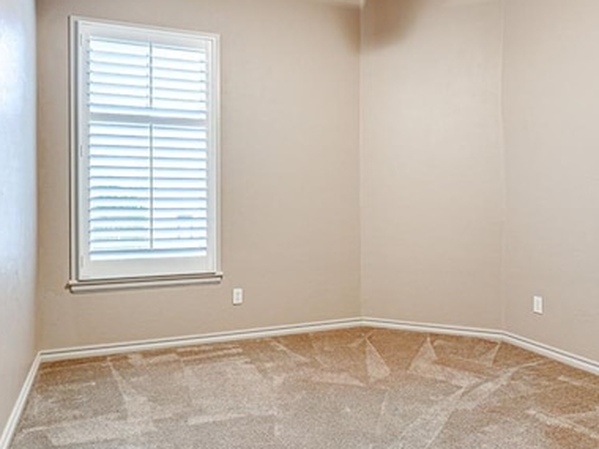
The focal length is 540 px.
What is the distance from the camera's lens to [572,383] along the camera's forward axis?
131 inches

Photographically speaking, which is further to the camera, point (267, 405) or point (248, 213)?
point (248, 213)

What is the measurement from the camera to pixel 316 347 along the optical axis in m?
4.13

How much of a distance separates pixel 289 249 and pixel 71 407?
6.78 ft

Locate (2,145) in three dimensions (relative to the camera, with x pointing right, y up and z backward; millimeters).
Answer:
(-1348, 360, -2447)

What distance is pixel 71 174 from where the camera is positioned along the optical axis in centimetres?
378

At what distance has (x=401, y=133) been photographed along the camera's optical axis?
14.9 ft

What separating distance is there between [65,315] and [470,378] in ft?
9.12

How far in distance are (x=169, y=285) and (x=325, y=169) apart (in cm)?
161

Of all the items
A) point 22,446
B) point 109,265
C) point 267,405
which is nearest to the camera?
point 22,446

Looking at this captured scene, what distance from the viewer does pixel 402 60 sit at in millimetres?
4489

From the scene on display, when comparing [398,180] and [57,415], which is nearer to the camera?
[57,415]

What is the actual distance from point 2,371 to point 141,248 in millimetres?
1598

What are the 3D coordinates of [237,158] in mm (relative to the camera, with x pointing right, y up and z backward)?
(-494, 532, -4265)

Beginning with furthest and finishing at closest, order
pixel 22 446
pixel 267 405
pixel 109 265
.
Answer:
pixel 109 265
pixel 267 405
pixel 22 446

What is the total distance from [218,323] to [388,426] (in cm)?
190

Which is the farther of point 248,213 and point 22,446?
point 248,213

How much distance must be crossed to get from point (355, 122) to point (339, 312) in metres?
1.68

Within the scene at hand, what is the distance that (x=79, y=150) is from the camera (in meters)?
3.77

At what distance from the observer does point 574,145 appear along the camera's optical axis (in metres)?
3.61

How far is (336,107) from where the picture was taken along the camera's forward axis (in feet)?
15.1

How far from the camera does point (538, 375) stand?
3470 millimetres

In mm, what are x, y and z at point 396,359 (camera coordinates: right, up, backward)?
(688, -954, -3804)
